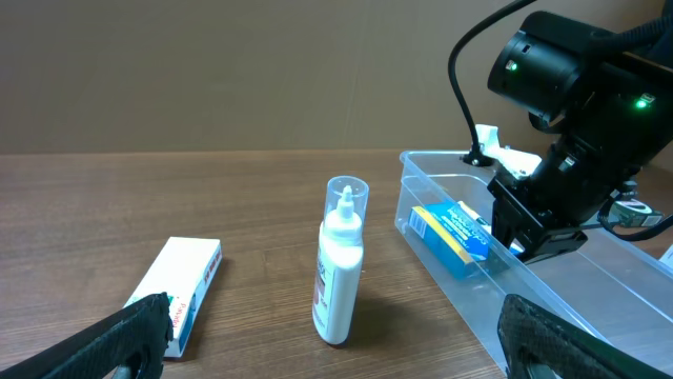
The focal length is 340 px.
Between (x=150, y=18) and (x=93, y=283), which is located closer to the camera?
(x=93, y=283)

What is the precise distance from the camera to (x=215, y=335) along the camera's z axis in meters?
0.280

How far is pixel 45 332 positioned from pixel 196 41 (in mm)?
411

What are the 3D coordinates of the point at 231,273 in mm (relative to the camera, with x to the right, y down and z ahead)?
(-107, 84, 346)

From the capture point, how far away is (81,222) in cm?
38.6

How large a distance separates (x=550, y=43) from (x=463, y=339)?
0.248 meters

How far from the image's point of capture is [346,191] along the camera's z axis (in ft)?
0.794

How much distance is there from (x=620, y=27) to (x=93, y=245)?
1039 millimetres

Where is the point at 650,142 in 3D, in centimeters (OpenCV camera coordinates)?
(19.2, -2.9, 20.7)

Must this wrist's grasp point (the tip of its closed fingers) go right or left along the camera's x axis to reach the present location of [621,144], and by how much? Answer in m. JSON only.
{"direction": "right", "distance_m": 0.182}

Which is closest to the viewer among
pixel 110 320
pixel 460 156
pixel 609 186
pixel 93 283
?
pixel 110 320

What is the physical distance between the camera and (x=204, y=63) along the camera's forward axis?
52.5 cm

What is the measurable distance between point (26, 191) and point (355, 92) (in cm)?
50.5

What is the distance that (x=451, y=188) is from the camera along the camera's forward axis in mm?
458

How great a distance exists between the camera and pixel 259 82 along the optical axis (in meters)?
0.565

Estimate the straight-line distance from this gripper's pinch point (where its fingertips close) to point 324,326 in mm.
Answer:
199

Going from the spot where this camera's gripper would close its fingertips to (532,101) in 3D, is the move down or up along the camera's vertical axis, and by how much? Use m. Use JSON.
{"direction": "up", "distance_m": 0.095}

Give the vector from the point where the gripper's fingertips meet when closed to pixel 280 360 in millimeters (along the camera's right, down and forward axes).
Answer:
(-44, 100, 172)

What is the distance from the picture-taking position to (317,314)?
285 millimetres

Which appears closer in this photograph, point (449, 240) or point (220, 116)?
point (449, 240)

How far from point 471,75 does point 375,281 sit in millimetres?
516

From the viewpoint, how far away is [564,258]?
0.352 meters

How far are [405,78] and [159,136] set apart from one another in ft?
1.466

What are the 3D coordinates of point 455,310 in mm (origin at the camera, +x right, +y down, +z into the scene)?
(118, 118, 337)

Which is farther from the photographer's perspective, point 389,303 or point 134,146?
point 134,146

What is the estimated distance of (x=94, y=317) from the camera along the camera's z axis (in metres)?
0.281

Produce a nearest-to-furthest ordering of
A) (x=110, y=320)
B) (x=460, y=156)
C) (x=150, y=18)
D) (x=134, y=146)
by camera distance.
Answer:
(x=110, y=320)
(x=460, y=156)
(x=150, y=18)
(x=134, y=146)
